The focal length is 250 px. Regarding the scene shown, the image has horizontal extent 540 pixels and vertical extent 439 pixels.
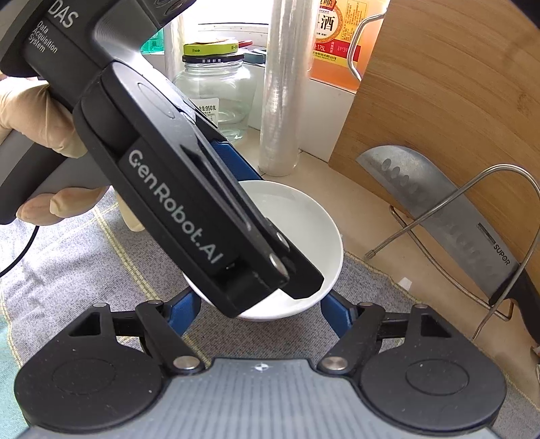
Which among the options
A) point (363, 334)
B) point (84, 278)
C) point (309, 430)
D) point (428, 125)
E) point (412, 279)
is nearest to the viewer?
point (309, 430)

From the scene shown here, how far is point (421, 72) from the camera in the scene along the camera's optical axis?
141mm

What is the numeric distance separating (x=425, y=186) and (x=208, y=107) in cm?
25.6

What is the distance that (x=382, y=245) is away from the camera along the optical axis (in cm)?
21.6

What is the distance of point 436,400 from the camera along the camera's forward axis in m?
0.034

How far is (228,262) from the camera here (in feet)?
0.194

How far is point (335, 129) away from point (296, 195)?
15.9 centimetres

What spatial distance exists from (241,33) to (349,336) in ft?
1.875

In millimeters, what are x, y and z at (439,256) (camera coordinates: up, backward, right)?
(-26, -222, 194)

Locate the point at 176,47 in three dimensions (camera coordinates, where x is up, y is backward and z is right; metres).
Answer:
(0.282, -0.291, -0.131)

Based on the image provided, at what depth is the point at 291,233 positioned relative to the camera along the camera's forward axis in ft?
0.644

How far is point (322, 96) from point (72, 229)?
0.337m

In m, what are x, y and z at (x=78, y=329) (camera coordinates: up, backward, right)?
(-0.033, -0.064, -0.062)

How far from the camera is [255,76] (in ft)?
1.048

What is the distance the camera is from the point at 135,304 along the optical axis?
0.179 m

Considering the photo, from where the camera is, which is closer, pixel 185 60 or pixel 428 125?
pixel 428 125

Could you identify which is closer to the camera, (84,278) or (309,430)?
(309,430)

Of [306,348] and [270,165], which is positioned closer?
[306,348]

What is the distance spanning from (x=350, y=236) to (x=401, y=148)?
0.342ft

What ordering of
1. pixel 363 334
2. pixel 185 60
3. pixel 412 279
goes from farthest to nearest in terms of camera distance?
pixel 185 60
pixel 412 279
pixel 363 334

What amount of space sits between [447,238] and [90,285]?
310 mm

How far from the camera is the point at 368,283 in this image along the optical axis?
0.671 ft

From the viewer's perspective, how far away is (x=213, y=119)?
0.967ft
